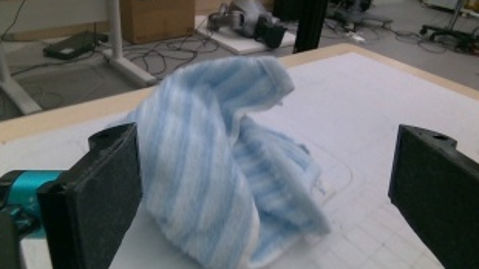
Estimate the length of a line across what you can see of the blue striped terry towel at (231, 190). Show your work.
Physical size ~ 16.2 cm
Opposite edges: (193, 65), (255, 267)
Size in the image = sqrt((255 - 193)**2 + (267 - 65)**2) = 211 px
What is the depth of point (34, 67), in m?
1.903
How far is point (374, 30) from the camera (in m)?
3.317
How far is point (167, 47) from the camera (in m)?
2.351
